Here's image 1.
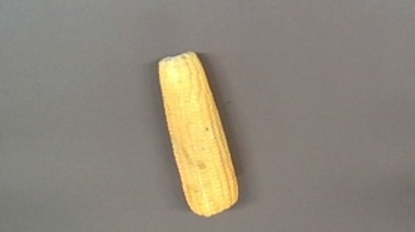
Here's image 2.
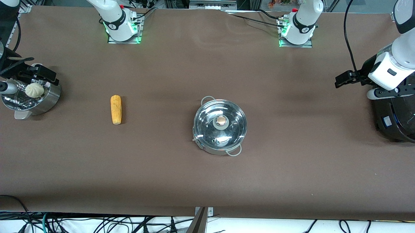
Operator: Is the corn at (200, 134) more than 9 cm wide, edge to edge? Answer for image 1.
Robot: No
